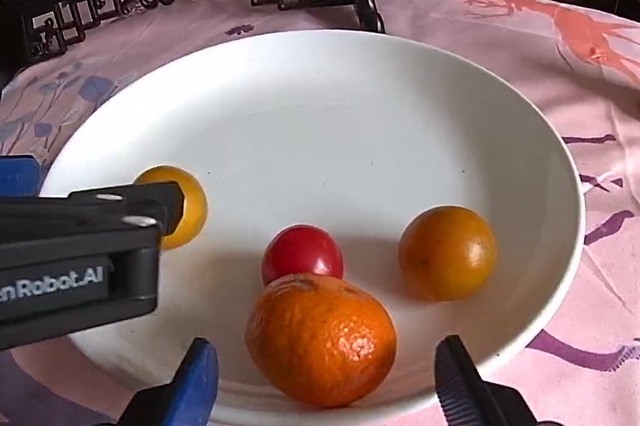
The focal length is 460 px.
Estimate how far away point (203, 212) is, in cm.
19.3
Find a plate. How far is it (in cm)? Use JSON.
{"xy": [345, 132], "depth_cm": 25.4}
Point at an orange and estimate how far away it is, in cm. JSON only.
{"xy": [321, 337], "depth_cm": 12.1}
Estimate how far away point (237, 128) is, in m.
0.260
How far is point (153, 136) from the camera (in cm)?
25.1
